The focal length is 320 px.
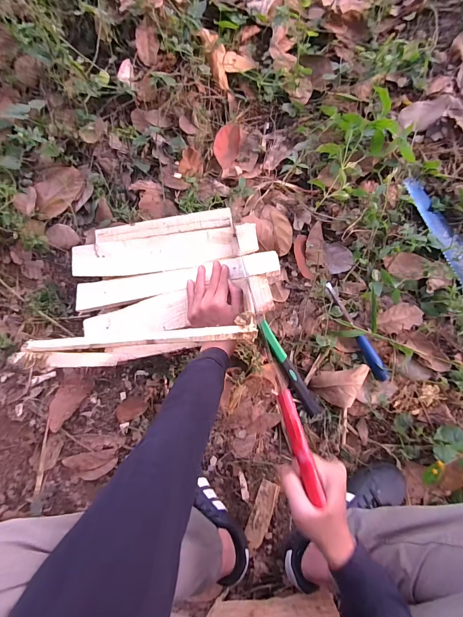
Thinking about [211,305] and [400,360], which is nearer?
[211,305]

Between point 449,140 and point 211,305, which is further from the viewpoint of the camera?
point 449,140

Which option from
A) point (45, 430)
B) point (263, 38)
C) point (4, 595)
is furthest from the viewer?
point (263, 38)

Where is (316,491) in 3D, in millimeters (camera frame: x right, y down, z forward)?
(103, 215, 384)

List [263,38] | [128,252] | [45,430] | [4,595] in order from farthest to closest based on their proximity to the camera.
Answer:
[263,38] → [45,430] → [128,252] → [4,595]

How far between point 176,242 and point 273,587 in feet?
2.173

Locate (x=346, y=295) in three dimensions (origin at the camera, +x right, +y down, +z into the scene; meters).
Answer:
(0.247, -0.030, 0.657)

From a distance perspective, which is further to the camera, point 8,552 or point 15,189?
point 15,189

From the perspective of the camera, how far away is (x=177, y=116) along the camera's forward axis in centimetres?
71.7

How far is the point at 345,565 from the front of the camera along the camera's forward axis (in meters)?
0.367

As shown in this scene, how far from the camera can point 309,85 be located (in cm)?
71.4

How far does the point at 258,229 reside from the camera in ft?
2.169

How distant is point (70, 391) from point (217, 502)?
0.364 metres

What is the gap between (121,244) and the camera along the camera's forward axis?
616 millimetres

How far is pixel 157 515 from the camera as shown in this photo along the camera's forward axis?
0.915ft

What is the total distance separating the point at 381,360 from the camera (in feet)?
2.149

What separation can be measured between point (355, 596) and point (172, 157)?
791 mm

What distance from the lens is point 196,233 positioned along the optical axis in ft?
2.002

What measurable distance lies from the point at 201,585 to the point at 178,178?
71.8 centimetres

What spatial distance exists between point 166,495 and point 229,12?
915mm

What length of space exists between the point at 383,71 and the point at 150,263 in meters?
0.676

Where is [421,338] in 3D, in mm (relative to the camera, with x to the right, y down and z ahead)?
(392, 59, 633)

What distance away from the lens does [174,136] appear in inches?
28.29
